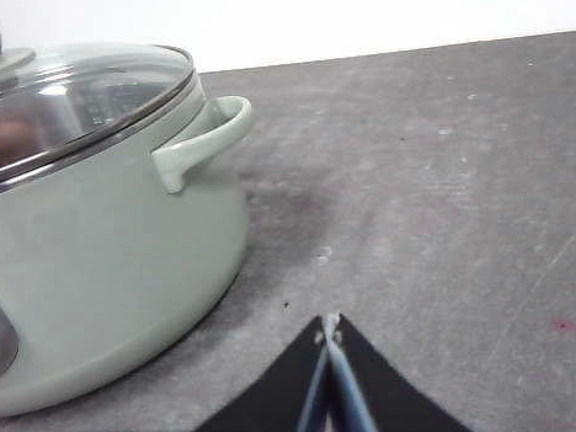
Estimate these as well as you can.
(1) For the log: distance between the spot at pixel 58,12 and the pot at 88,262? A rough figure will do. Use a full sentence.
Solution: A string stretched from the spot at pixel 58,12 to the pot at 88,262 would measure 0.81 m.
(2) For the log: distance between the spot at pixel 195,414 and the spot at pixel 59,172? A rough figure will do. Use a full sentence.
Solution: A string stretched from the spot at pixel 195,414 to the spot at pixel 59,172 would measure 0.14 m.
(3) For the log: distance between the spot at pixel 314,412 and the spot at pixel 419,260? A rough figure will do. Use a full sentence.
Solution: A string stretched from the spot at pixel 314,412 to the spot at pixel 419,260 would measure 0.26 m.
